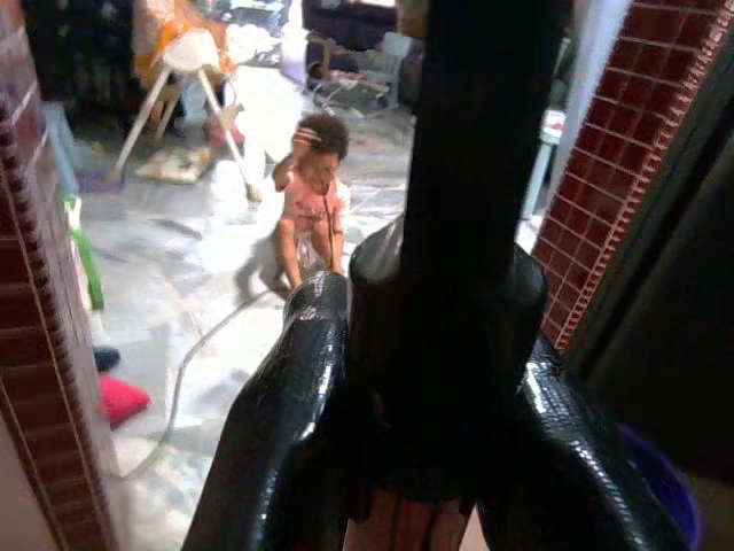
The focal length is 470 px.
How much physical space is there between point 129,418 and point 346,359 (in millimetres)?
1169

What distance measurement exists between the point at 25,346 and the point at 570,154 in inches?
37.90

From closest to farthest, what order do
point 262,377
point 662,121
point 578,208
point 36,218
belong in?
point 262,377 → point 36,218 → point 662,121 → point 578,208

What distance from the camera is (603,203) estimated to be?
2.911ft

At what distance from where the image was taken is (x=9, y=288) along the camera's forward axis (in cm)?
43.8

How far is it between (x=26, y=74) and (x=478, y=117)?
57.6 centimetres

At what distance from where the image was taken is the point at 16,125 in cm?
38.6

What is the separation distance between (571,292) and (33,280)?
0.905 metres

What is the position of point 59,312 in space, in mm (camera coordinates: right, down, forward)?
(-341, 43, 506)

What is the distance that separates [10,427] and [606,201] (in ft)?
3.207

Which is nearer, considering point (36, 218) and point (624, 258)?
point (36, 218)

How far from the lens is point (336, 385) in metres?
0.064

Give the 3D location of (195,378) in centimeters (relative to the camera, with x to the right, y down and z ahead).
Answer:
(-44.5, 26.6, 117.6)

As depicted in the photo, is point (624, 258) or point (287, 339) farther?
point (624, 258)

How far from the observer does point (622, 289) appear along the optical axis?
3.153 feet

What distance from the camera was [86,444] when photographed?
0.594 metres

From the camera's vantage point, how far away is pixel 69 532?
0.666m

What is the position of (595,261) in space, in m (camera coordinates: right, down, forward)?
(0.440, -0.023, 0.911)

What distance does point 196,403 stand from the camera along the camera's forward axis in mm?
1114

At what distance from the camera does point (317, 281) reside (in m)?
0.088

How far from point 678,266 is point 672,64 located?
14.94 inches

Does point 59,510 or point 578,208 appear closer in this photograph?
point 59,510

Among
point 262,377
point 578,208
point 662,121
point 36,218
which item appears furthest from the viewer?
point 578,208
